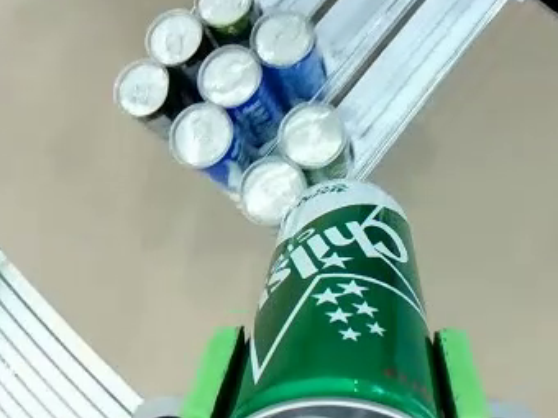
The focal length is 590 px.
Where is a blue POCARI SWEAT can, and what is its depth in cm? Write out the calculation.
Position in the image: (205, 141)
Endpoints: (199, 169), (229, 120)
Span in the image = √((229 − 199)² + (169 − 120)²) = 57 px
True span ≈ 4.4 cm
Distance from the camera = focal length × true span / span in the image = 590 × 4.4 / 57 = 45.5 cm
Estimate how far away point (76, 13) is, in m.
0.64
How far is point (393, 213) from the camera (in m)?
0.20
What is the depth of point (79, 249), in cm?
59.7
